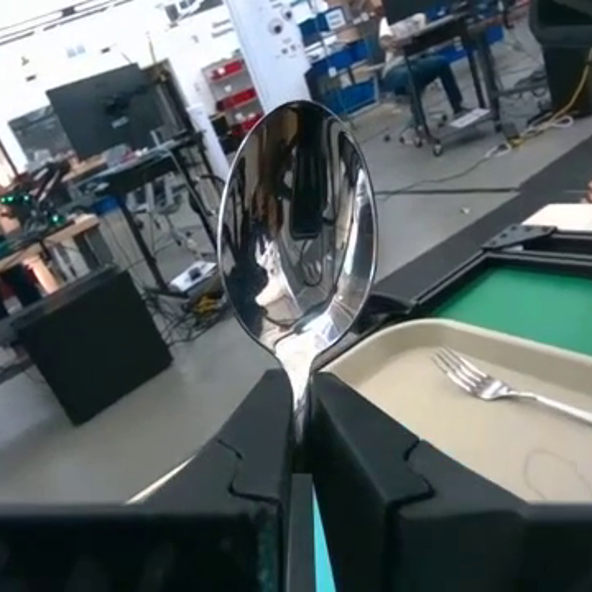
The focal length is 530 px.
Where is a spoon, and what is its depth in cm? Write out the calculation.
Pixel: (298, 208)
Opposite edges: (222, 276), (374, 276)
Span in pixels = 374 − 222 = 152 px
True span ≈ 3.2 cm
Depth = focal length × true span / span in pixels = 530 × 3.2 / 152 = 11.2 cm
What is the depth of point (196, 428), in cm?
238.0
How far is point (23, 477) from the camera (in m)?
2.51
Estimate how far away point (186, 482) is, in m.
0.06
